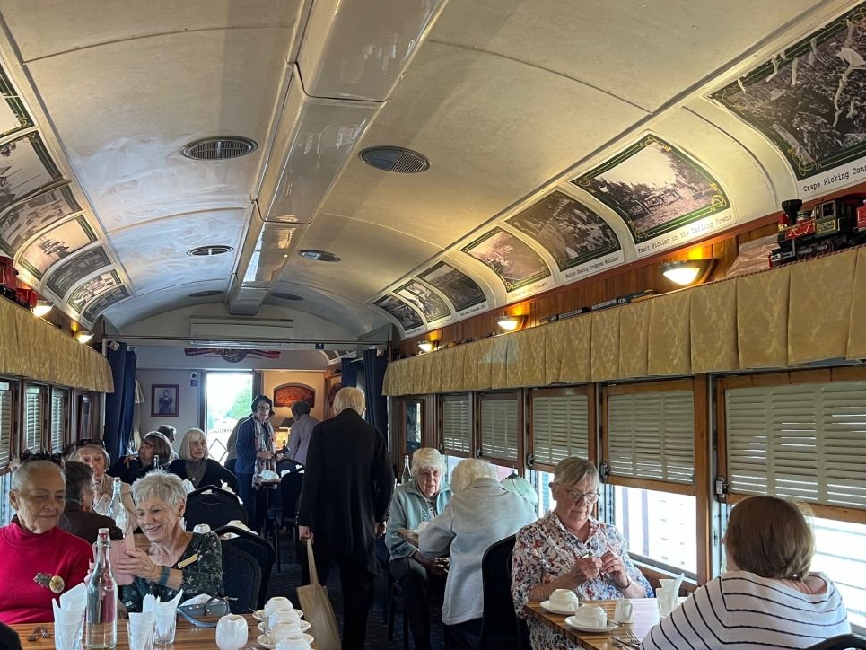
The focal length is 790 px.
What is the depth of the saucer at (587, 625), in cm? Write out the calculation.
Edge pixels: (565, 620), (617, 627)
Real span ~ 20.1 cm
Span in the image = sqrt((617 - 565)**2 + (627 - 620)**2) = 52 px
Distance = focal length * real span / span in the image = 790 * 20.1 / 52 = 305.4 cm
